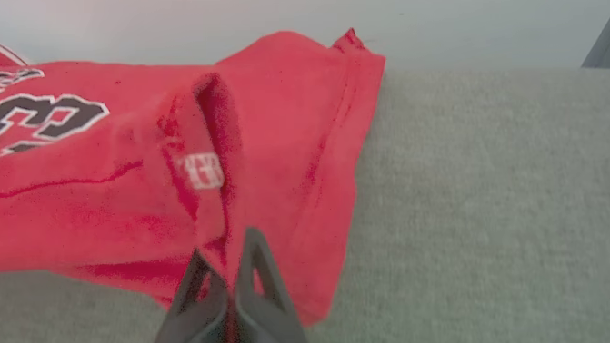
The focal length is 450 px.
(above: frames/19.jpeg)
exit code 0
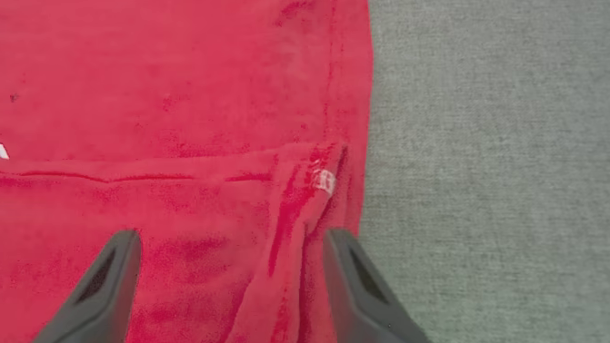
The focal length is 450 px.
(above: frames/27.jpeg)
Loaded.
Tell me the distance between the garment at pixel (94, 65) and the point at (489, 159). About 17.0 centimetres
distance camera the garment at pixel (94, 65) About 19.6 centimetres
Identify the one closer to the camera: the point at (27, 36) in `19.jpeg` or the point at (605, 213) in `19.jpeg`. The point at (605, 213) in `19.jpeg`
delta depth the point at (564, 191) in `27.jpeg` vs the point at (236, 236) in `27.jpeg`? About 2.5 centimetres
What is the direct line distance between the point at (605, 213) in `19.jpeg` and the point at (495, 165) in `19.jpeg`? About 4.6 centimetres
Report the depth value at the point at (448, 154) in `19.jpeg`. About 23.1 centimetres
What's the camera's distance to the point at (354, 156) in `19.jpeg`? About 21.2 centimetres
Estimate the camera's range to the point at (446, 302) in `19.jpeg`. About 18.7 centimetres
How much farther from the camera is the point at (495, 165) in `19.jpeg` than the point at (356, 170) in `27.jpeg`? 6.1 centimetres
